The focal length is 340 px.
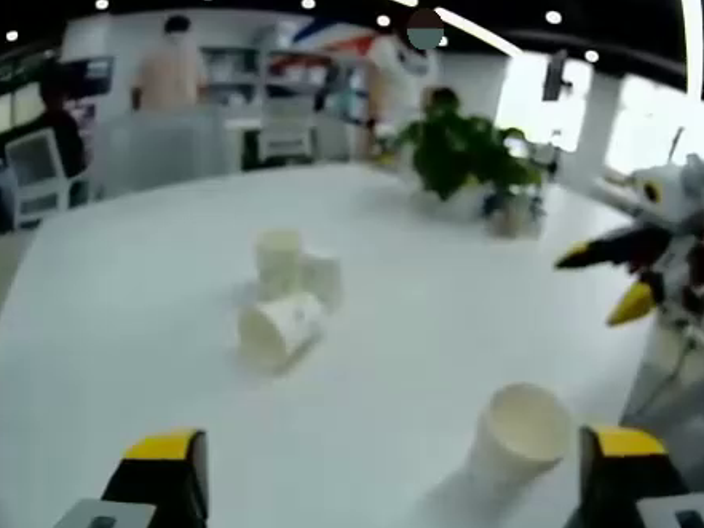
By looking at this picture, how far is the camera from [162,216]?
29.23 inches

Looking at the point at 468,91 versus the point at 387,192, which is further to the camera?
the point at 468,91

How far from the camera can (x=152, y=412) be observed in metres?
0.279

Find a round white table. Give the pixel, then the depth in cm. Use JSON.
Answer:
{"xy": [142, 232], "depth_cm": 65.6}

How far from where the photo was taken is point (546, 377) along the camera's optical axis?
363 mm

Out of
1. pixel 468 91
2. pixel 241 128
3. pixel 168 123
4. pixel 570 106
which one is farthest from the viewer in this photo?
pixel 468 91

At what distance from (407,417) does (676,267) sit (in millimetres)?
298

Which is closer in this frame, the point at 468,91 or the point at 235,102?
the point at 235,102

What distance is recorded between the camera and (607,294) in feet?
1.890

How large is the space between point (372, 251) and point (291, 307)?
309mm

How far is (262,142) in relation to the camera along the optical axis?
2.752m

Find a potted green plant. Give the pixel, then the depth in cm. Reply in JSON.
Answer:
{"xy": [465, 152], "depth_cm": 71.9}

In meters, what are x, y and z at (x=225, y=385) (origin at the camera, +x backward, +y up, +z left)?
(-0.327, -0.125, 0.136)

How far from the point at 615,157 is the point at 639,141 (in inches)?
20.21

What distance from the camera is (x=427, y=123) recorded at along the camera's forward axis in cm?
77.0

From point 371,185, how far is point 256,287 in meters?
0.678

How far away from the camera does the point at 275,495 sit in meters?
0.226

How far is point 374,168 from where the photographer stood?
1.345m

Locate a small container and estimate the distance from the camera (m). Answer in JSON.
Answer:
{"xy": [518, 209], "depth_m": 0.769}

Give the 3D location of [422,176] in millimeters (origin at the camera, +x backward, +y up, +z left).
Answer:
(-851, 229, -179)
